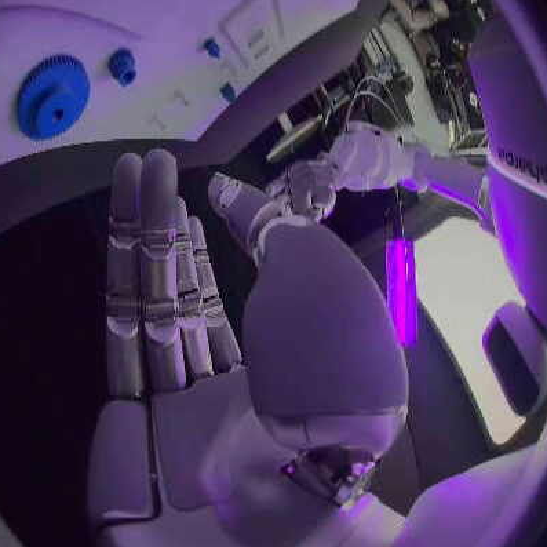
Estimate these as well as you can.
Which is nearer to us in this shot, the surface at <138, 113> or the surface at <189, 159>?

the surface at <138, 113>

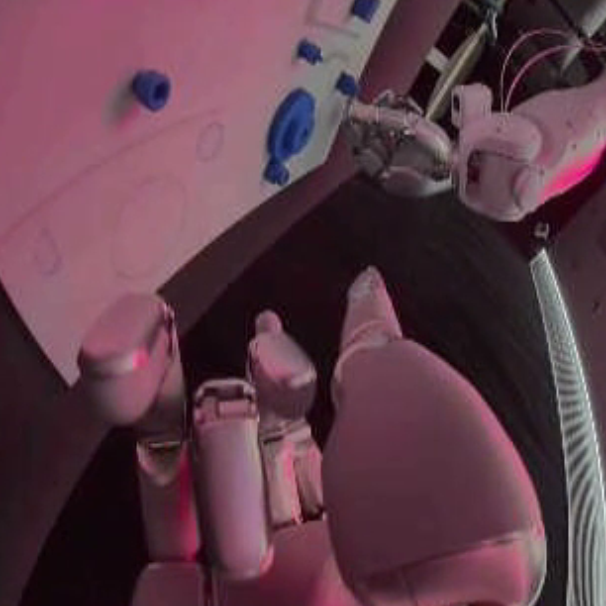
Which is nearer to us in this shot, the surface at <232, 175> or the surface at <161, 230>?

the surface at <161, 230>

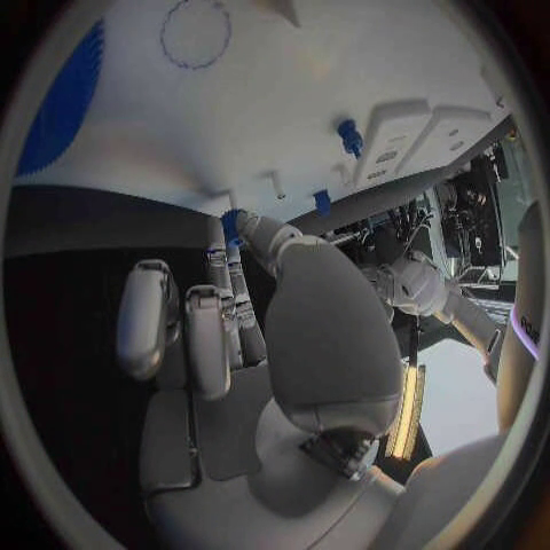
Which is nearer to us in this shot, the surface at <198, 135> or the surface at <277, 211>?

the surface at <198, 135>

